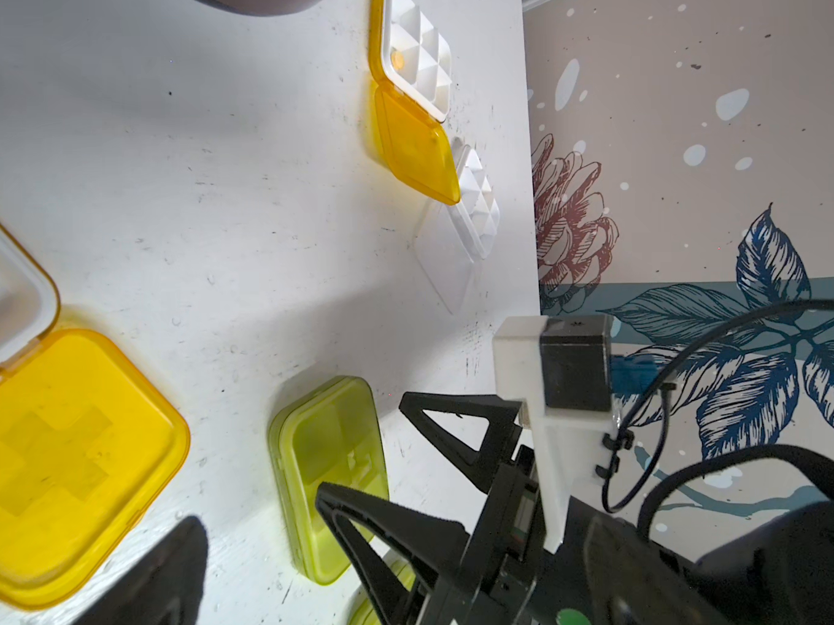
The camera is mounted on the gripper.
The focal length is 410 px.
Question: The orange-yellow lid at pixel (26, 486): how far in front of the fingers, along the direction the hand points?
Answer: 3.6 centimeters

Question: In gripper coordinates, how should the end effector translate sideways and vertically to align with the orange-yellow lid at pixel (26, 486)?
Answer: 12.5 centimeters left and 2.8 centimeters down

